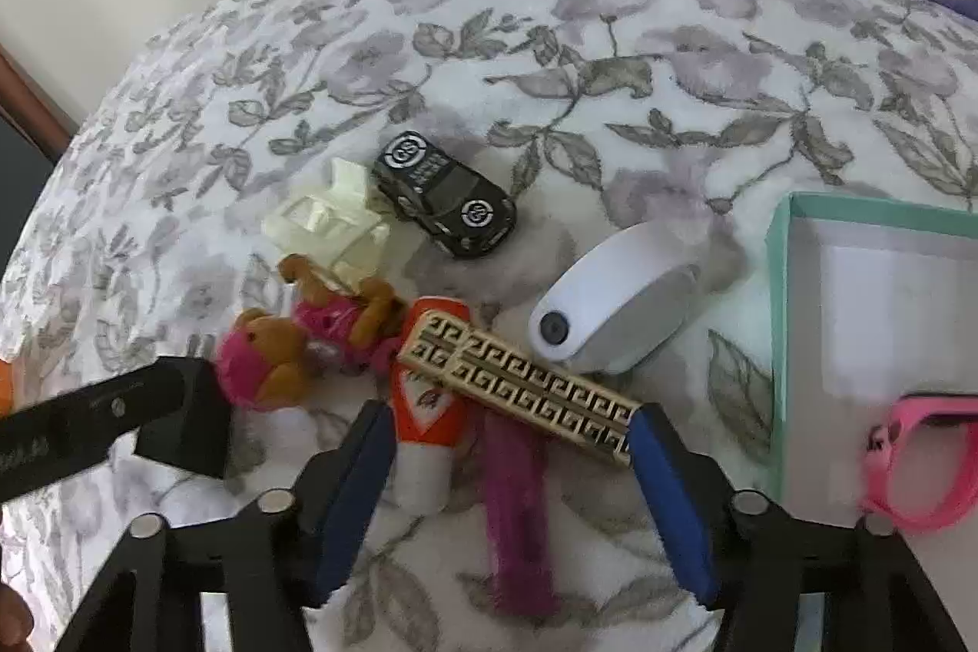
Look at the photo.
Suppose a cable pulls the pink watch and the black toy car toward the lens at the same speed. Does the black toy car arrive first? No
Suppose a light puff of air blows the pink watch slightly toward the camera's right. Do the pink watch and the black toy car end up further apart or closer together? Further apart
Seen from the camera, which direction should I sweep my arm to get from the black toy car over to the pink watch: right or left? Right
Of the statements the black toy car is nearer or the pink watch is nearer, regarding closeness to the lens, which one is an error? The black toy car is nearer
If the screen darkens row by row starting at the bottom, which of the black toy car or the pink watch goes dark first? The pink watch
